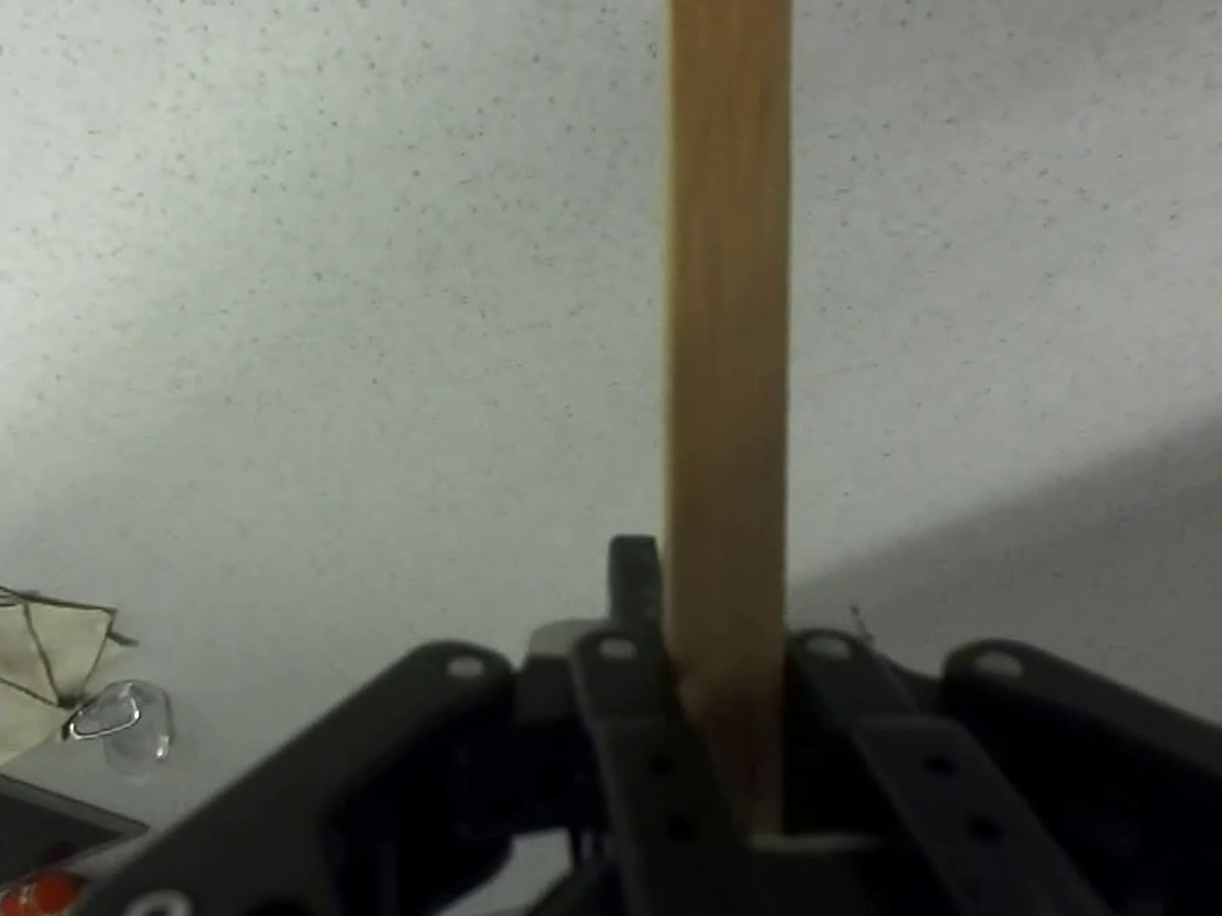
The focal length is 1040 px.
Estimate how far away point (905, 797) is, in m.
0.092
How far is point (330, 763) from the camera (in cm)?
10.5
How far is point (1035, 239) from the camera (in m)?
0.349
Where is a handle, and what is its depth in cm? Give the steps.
Pixel: (729, 316)
Opposite edges: (664, 390), (788, 391)
Span in pixels = √((788 - 664)² + (391 - 390)²) = 124 px
Actual span ≈ 1.4 cm
Depth = focal length × actual span / span in pixels = 1040 × 1.4 / 124 = 11.7 cm
